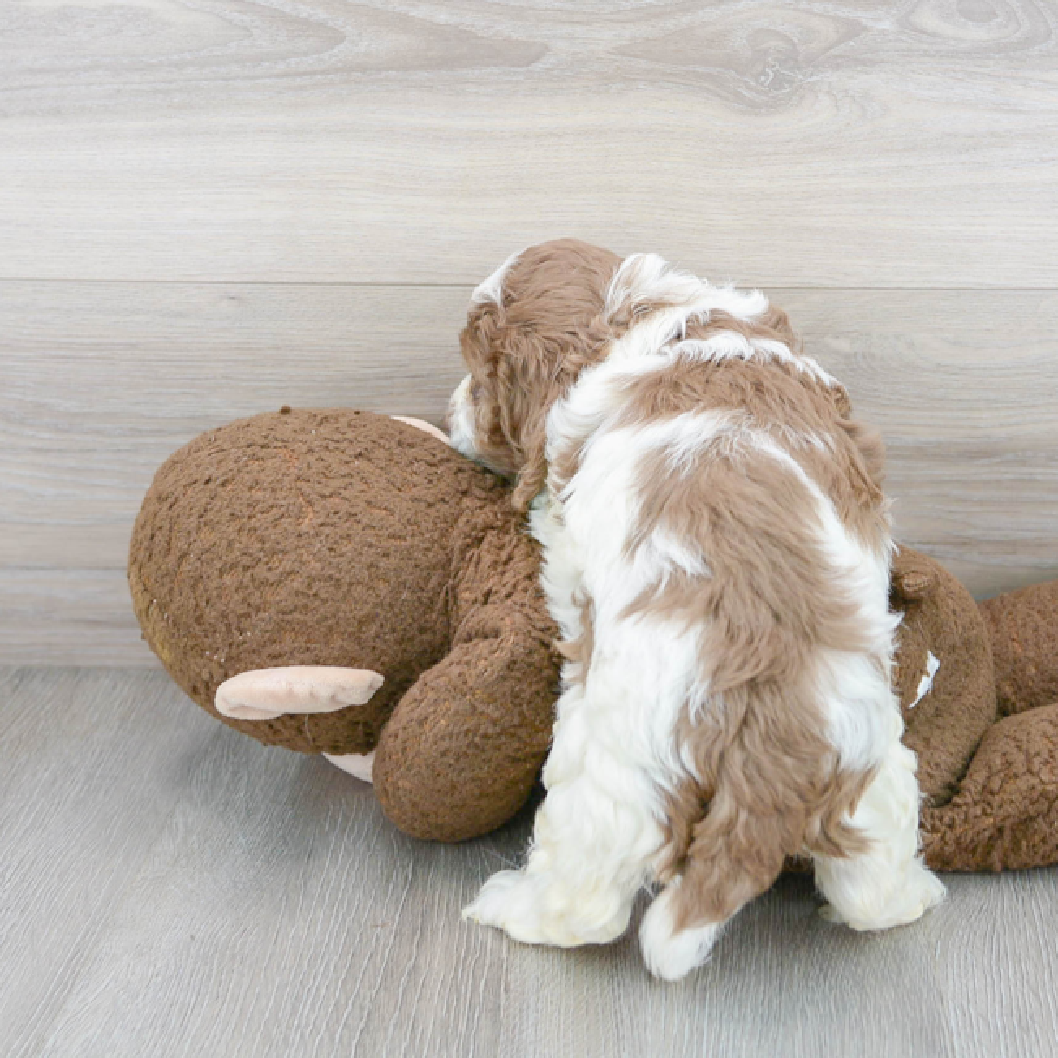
sensor-to-puppy at (692,604) distance (m) = 0.56
point (54,817) to the puppy at (692,604) straight line (m) = 0.37
point (820,153) z-depth (m) = 0.72
dist point (127,752) to point (336,886) (m) = 0.18
point (127,752) depth estimate (m) = 0.77
